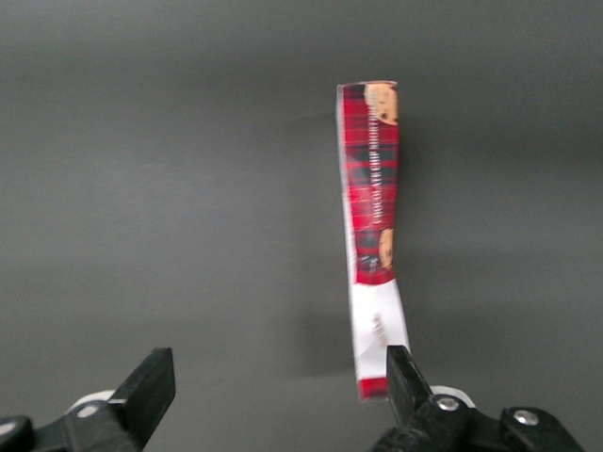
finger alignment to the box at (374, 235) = right by 6.5 centimeters and up by 3.0 centimeters
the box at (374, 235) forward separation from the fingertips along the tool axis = 11.5 centimeters
